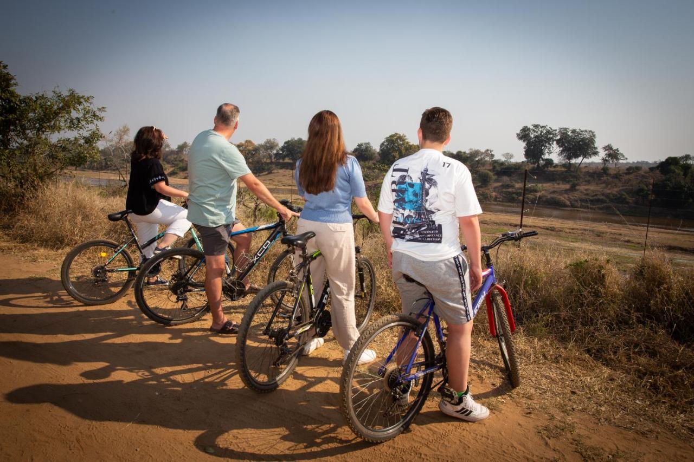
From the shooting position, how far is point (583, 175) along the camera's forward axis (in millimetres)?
39312

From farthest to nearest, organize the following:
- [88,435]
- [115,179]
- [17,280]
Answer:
[115,179] → [17,280] → [88,435]

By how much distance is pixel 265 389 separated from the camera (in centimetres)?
316

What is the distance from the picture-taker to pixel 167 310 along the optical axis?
14.6ft

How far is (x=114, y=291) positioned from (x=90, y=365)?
188 cm

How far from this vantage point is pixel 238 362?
9.59ft

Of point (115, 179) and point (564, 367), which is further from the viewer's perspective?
point (115, 179)

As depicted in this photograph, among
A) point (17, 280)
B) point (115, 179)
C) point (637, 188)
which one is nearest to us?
point (17, 280)

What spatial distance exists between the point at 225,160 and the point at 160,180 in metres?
1.35

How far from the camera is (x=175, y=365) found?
3.60m

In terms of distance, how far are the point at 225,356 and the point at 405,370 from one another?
197cm

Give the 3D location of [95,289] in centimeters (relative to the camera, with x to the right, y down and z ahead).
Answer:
(-315, 73, 495)

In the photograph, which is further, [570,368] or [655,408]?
[570,368]

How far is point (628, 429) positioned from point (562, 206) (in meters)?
34.9

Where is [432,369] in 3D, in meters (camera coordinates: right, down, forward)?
(0.62, 1.00, 2.84)

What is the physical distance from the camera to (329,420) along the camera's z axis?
2.93m

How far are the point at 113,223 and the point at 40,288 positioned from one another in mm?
2490

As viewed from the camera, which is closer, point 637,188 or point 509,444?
point 509,444

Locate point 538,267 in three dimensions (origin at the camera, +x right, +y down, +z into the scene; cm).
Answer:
(264, 50, 545)

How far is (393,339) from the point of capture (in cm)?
416

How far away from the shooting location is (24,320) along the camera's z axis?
14.3 feet

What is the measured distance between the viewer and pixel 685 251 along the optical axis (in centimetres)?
1972

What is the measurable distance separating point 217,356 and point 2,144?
29.3ft
